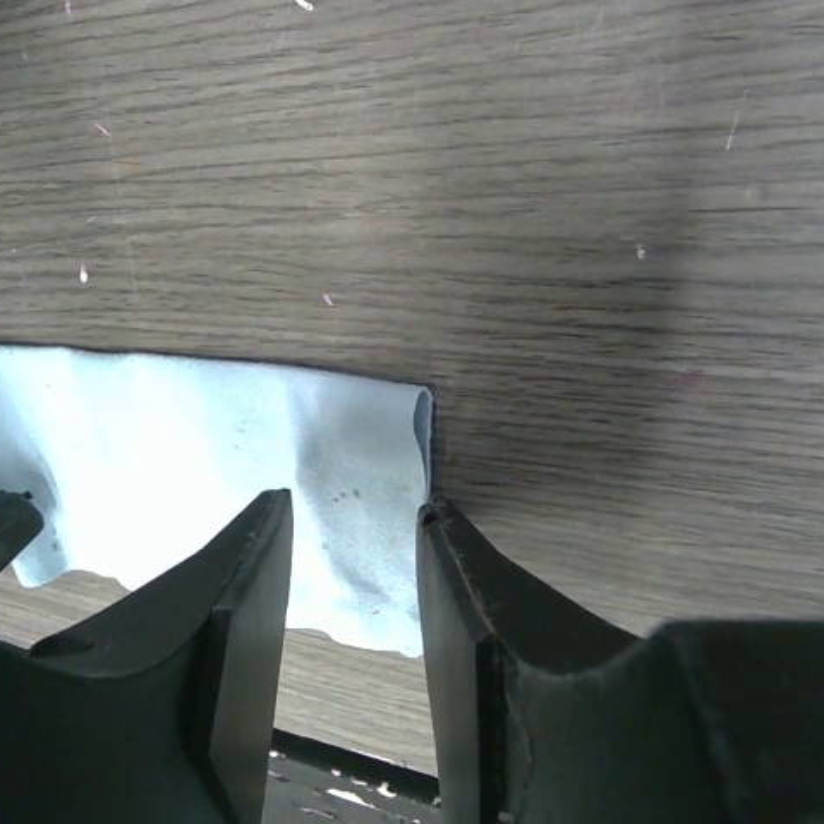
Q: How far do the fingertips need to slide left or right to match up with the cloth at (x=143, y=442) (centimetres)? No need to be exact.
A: 5 left
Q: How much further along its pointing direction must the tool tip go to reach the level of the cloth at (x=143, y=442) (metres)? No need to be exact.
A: 0.03
